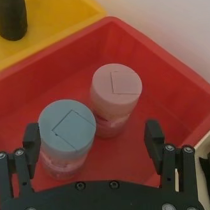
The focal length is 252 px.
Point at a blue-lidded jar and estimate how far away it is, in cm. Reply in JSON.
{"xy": [67, 133], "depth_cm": 20.7}
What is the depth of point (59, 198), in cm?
10.4
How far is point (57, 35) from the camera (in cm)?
30.1
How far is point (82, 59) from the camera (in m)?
0.337
